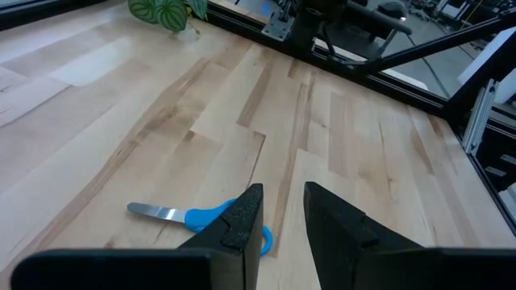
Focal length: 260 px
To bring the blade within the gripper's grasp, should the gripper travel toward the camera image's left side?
yes
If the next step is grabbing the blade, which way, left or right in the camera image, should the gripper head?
left
